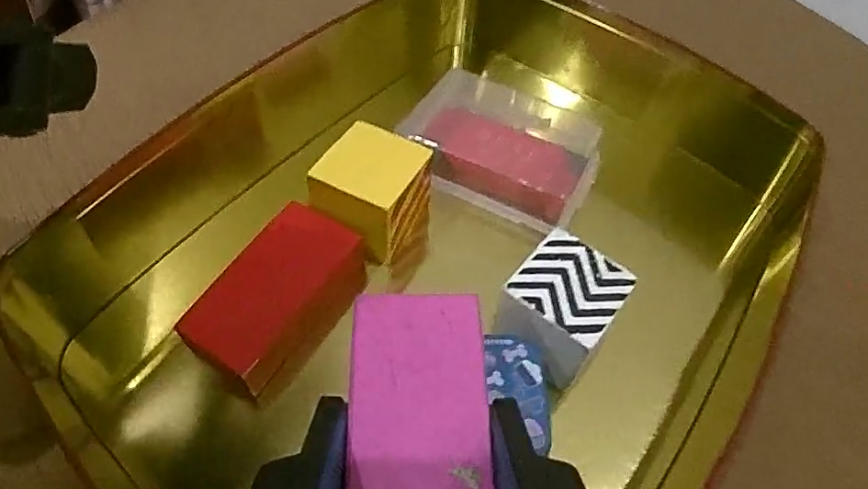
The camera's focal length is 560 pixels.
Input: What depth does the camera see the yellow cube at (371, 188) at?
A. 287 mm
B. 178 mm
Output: B
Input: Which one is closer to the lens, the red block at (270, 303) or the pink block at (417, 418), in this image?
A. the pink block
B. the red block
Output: A
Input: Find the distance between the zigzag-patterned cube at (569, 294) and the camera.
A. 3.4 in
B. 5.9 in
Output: B
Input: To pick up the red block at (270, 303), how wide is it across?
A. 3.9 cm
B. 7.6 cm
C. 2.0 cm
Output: A
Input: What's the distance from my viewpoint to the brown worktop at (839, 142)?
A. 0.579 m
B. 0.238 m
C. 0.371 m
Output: B
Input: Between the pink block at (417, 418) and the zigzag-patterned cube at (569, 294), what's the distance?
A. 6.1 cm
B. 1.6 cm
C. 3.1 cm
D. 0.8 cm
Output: A
